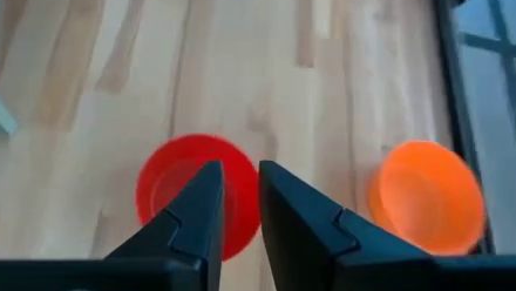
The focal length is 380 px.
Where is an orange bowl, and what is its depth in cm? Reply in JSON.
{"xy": [427, 205], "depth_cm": 43.3}
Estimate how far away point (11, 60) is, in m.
0.410
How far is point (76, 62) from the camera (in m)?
0.423
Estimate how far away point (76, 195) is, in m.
0.371
